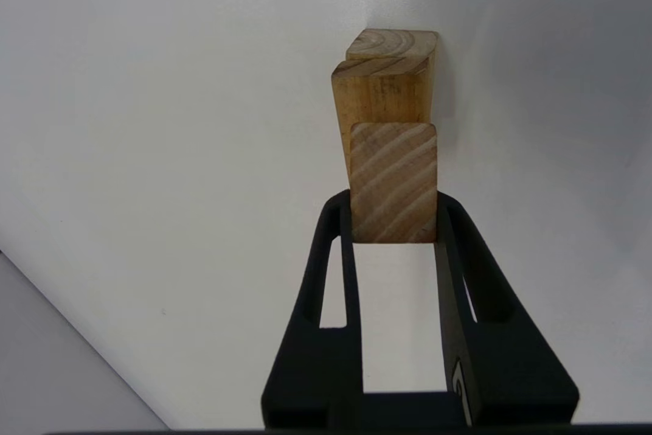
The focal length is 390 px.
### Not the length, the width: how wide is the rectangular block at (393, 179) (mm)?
Around 23 millimetres across.

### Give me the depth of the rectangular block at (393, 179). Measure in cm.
Its depth is about 10.3 centimetres.

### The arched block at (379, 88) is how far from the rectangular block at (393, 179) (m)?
They're about 0.033 metres apart.

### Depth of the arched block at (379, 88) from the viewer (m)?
I'd say 0.118 metres.

